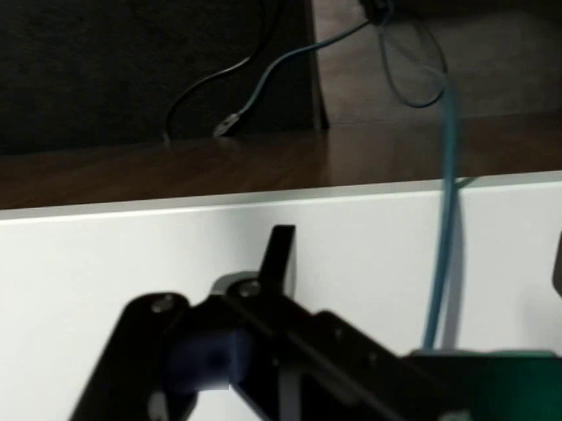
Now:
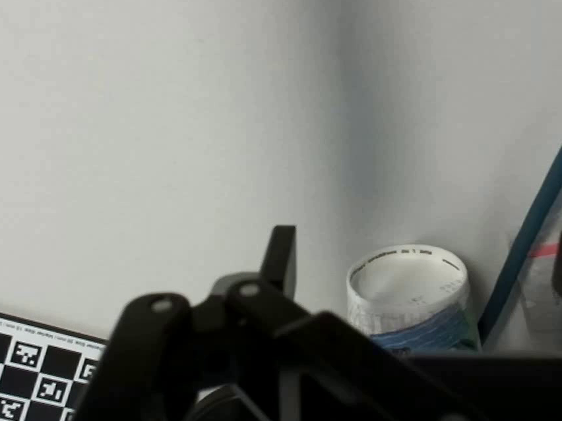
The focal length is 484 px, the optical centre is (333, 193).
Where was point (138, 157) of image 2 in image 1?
hidden
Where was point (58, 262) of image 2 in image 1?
out of view
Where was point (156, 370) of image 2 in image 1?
on the gripper
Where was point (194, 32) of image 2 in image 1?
[176, 286]
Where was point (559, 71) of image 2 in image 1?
[412, 298]
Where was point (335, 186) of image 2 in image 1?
hidden
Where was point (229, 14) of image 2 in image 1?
[196, 275]
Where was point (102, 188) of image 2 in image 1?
hidden
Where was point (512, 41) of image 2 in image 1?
[375, 281]
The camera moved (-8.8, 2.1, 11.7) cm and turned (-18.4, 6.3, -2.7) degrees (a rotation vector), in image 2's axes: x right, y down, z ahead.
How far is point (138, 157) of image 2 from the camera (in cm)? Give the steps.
Match in image 1: hidden, so can't triangulate
Estimated depth ~ 24.1 cm
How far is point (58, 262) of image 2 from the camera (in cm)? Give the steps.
Match in image 1: out of view, so can't triangulate
Estimated depth ~ 27.2 cm
